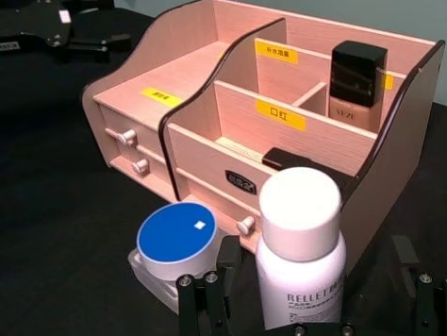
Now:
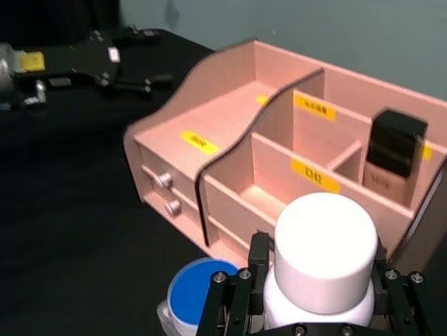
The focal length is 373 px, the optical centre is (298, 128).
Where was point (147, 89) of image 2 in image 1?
[103, 48]
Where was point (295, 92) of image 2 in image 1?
[257, 39]
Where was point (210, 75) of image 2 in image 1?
[169, 32]
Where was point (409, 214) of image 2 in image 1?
[374, 136]
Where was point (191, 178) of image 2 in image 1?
[155, 128]
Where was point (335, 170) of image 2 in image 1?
[300, 106]
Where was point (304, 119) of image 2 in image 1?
[267, 66]
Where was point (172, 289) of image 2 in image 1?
[140, 233]
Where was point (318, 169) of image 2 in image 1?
[283, 106]
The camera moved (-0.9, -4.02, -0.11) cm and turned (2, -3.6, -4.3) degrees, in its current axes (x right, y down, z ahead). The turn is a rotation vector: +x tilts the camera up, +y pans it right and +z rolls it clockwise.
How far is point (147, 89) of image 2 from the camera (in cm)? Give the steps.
Match in image 1: (103, 48)
Lens distortion: small
With the camera's turn undone = (103, 48) rotated by (-2, 3.6, 4.3) degrees = (139, 51)
Disparity in y = 51 − 89 = -38 px
Pixels from centre = 51 − 128 = -77 px
Depth = (focal length × move down − pixels from centre × move ahead) / disparity = (373 × (-4.02) − (-77) × (-0.11)) / (-38) = (-1499.46 − 8.47) / (-38) = -1507.93 / (-38) = 39.7 cm
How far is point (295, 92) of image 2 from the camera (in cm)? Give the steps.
Match in image 1: (257, 39)
Lens distortion: small
With the camera's turn undone = (257, 39) rotated by (-2, 3.6, 4.3) degrees = (287, 51)
Disparity in y = 51 − 92 = -41 px
Pixels from centre = 51 − 128 = -77 px
Depth = (focal length × move down − pixels from centre × move ahead) / disparity = (373 × (-4.02) − (-77) × (-0.11)) / (-41) = (-1499.46 − 8.47) / (-41) = -1507.93 / (-41) = 36.8 cm
